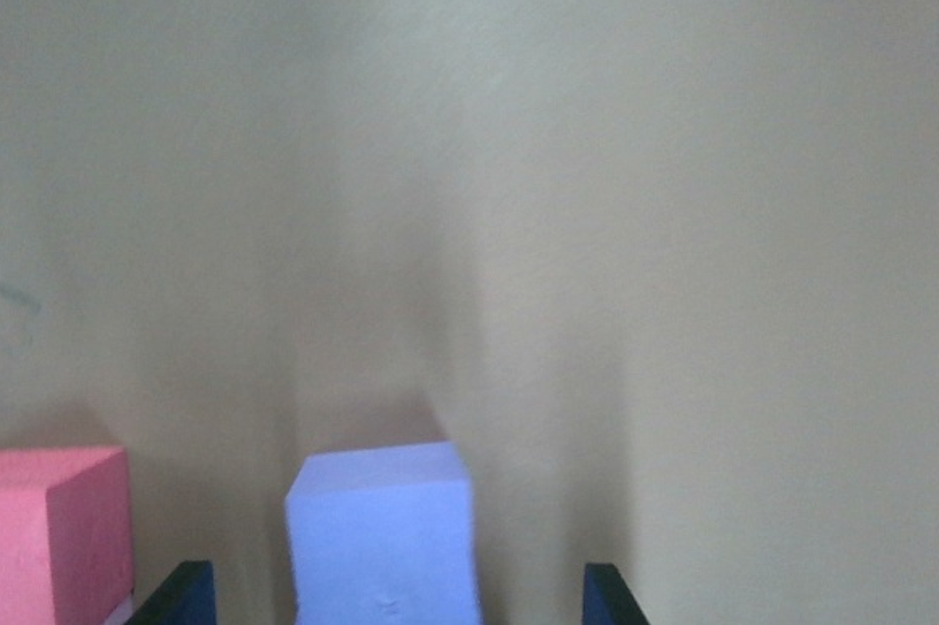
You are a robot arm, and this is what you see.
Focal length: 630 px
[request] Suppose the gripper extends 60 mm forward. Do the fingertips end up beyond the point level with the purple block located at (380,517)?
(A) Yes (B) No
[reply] A
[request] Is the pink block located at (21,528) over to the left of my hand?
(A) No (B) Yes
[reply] B
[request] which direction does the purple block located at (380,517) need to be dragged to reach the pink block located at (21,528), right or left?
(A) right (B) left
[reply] B
